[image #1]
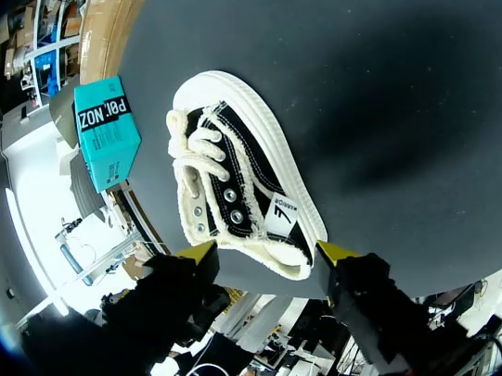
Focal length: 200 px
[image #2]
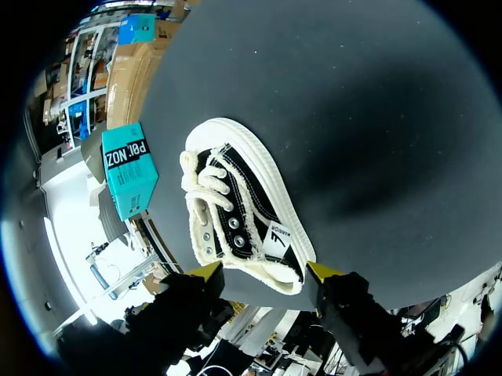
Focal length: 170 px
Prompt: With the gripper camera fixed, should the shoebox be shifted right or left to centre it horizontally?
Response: right

